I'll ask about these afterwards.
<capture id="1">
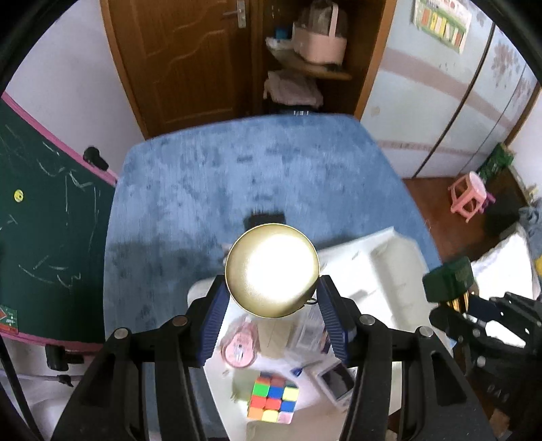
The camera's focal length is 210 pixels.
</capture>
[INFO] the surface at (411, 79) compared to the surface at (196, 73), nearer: the surface at (411, 79)
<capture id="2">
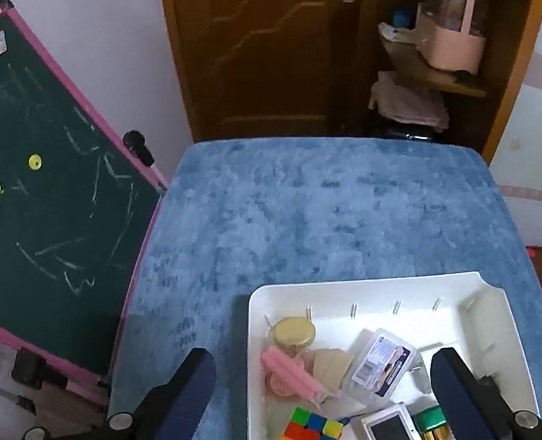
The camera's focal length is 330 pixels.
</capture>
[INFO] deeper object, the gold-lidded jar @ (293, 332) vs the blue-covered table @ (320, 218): the blue-covered table
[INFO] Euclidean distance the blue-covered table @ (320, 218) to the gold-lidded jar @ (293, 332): 0.212 m
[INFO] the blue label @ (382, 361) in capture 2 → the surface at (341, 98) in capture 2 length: 1.397 m
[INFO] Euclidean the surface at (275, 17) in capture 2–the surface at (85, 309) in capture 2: 1.287 m
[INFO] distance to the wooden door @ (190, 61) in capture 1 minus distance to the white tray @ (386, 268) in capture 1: 0.561 m
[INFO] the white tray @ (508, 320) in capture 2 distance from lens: 0.303 m
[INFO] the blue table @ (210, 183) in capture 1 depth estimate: 0.387 m
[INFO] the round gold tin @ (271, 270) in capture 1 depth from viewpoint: 0.098 m
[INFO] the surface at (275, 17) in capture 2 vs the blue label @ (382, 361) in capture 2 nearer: the blue label @ (382, 361) in capture 2
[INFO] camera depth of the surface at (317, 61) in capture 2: 1.376 m
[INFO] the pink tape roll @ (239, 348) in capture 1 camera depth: 0.243 m
